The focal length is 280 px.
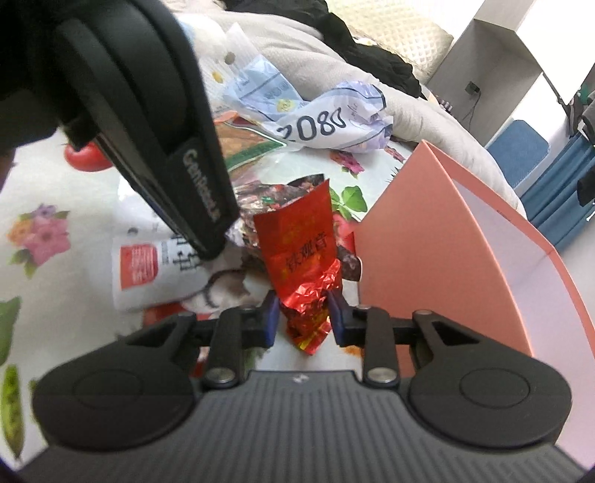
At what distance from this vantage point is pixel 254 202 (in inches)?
7.68

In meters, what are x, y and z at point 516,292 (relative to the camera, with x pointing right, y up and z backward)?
(0.338, -0.098, -0.330)

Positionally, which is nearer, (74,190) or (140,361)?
(140,361)

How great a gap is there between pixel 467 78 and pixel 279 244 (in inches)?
84.60

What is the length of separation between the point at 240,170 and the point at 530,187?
2464 millimetres

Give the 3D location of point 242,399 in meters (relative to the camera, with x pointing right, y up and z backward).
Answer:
(-0.012, -0.035, -0.048)

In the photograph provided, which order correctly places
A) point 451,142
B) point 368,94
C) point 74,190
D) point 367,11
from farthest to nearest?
point 367,11 > point 451,142 > point 368,94 > point 74,190

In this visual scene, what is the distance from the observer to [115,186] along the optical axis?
7.22 inches

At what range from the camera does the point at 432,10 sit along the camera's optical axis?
4.097 ft

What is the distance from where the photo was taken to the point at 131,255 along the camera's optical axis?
15.8cm

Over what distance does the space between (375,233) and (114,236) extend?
20.9 cm

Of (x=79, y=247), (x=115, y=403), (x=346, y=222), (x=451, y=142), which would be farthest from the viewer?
(x=451, y=142)

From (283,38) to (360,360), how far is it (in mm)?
517

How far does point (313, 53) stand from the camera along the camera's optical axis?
1.446 ft

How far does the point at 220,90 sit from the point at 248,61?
0.086 meters

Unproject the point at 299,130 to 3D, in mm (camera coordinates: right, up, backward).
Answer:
(-3, 115, -307)

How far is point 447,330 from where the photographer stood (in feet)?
0.249

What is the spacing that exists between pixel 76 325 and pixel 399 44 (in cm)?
195.4

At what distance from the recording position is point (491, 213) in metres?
0.255

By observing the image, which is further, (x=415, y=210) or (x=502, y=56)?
(x=502, y=56)

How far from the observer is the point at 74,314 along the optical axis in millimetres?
114

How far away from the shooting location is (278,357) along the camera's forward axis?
0.161 m

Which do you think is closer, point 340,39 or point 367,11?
point 340,39
